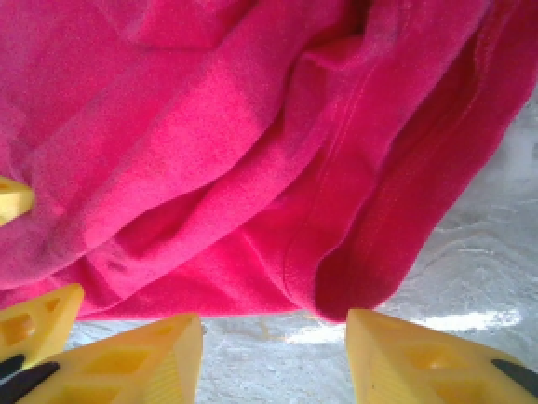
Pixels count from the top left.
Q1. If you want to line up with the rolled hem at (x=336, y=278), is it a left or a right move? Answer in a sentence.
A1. Aligning the TCP with the rolled hem at (x=336, y=278) requires a shift to the right.

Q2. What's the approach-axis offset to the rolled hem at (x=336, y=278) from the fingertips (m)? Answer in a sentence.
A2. Depth-wise, along the approach, the rolled hem at (x=336, y=278) lies in front of the fingers by 0.036 metres.

